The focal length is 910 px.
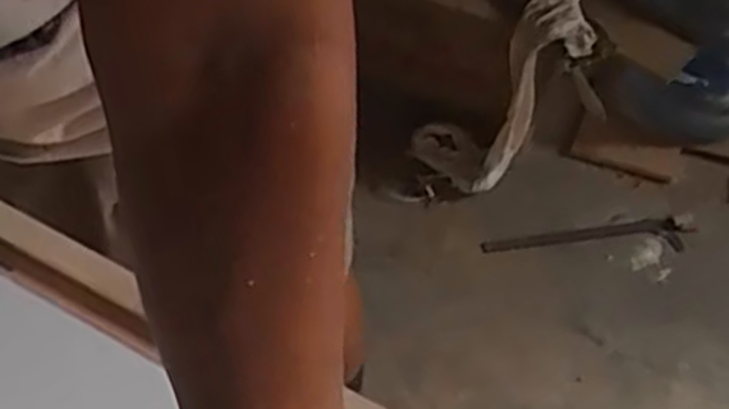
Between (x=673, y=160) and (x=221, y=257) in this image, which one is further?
(x=673, y=160)

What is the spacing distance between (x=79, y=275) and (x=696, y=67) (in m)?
1.141

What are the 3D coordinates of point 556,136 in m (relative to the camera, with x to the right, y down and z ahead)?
(0.336, -0.120, 1.565)

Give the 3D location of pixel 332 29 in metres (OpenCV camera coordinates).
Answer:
(-0.010, -0.054, 0.282)

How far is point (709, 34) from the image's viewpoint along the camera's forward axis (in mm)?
1381

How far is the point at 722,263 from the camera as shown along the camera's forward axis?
1.366 m

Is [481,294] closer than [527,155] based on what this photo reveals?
Yes

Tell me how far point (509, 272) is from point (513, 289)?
0.031 m

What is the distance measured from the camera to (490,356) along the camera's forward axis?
1.312 meters

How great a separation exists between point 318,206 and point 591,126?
4.299ft

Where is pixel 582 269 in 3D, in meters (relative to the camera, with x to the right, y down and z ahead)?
(0.345, 0.104, 1.415)

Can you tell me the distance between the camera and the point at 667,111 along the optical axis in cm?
157.5

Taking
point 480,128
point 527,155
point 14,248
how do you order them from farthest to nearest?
point 527,155
point 480,128
point 14,248

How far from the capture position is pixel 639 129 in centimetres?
156.6

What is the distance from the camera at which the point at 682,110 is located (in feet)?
5.153

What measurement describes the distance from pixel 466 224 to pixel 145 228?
1.201 meters

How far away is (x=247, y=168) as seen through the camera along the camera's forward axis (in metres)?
0.288

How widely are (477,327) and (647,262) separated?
30.5cm

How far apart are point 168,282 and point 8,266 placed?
27.3 centimetres

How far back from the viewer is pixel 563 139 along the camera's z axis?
5.116 feet

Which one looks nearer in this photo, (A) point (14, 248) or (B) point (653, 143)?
(A) point (14, 248)

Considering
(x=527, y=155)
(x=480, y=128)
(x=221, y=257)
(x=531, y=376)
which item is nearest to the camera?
(x=221, y=257)

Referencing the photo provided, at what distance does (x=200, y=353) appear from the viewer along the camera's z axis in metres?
0.323
